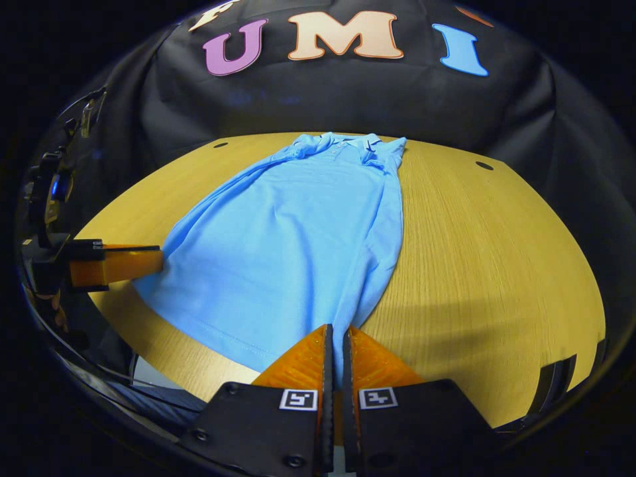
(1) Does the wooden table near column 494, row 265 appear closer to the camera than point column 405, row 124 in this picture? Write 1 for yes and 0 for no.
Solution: 1
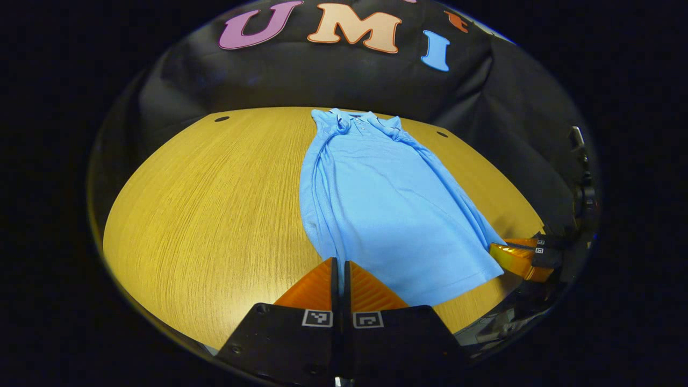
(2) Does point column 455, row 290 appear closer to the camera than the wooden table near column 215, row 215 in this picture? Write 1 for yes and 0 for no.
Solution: 1
